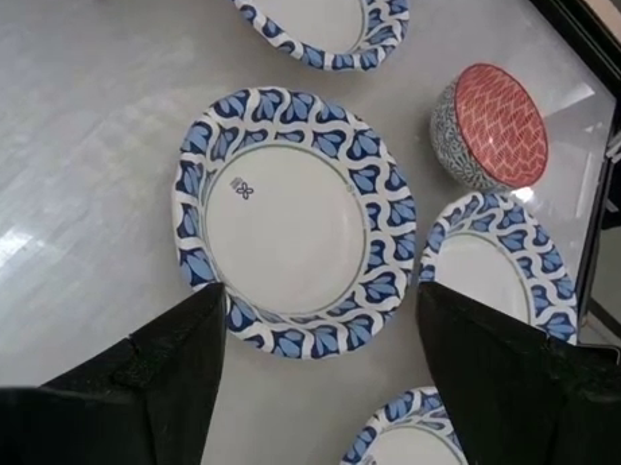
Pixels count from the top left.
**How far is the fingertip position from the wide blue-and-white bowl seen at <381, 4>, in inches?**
15 inches

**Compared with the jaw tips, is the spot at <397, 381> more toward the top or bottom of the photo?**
bottom

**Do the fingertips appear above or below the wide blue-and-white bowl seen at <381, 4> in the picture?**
below

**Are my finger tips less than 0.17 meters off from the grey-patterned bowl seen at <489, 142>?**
no

